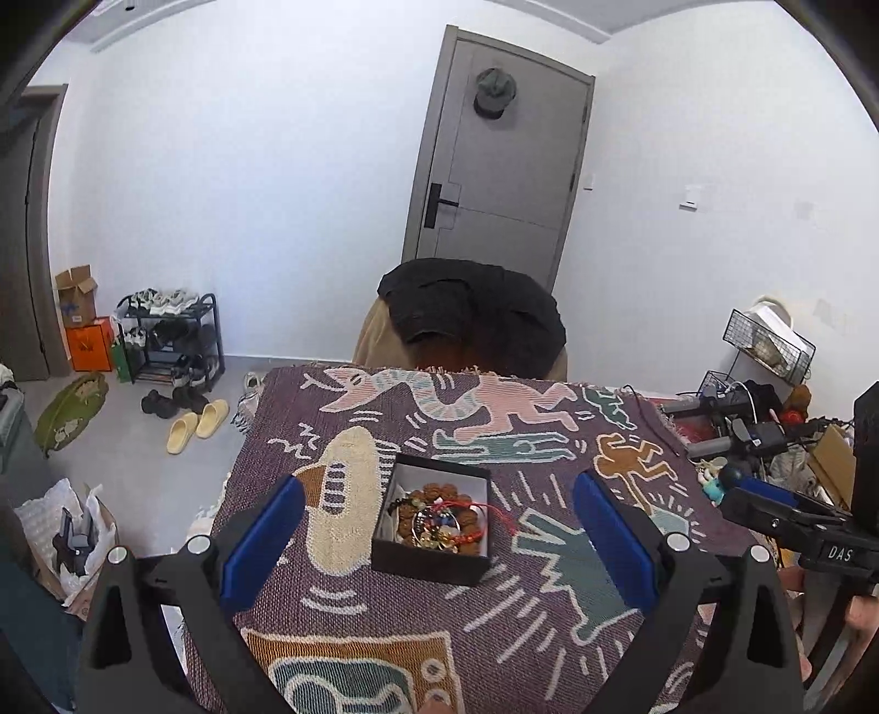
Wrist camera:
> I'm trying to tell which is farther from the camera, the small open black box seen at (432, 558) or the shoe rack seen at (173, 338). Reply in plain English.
Between the small open black box seen at (432, 558) and the shoe rack seen at (173, 338), the object deeper in the scene is the shoe rack.
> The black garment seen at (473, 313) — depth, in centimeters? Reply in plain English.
From where the picture was taken, the black garment seen at (473, 313) is about 80.8 cm away.
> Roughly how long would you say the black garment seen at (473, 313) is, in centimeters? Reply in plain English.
The estimate for the length of the black garment seen at (473, 313) is 48.9 cm.
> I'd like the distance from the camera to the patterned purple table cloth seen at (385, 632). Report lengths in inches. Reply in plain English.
Measured from the camera, the patterned purple table cloth seen at (385, 632) is 9.2 in away.
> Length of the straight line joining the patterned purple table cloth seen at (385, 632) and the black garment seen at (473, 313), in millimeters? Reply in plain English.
The real-world distance between the patterned purple table cloth seen at (385, 632) and the black garment seen at (473, 313) is approximately 700 mm.
